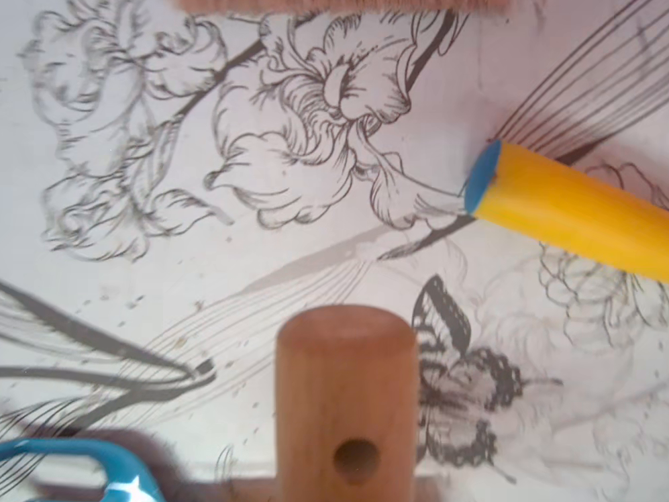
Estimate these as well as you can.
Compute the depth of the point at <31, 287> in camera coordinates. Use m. 0.206 m.
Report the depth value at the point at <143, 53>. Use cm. 18.1 cm.
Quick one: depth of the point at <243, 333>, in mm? 194 mm.
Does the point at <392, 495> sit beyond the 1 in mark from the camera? Yes.
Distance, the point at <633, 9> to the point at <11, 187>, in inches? 9.7 in.
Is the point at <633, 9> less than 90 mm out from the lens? No.
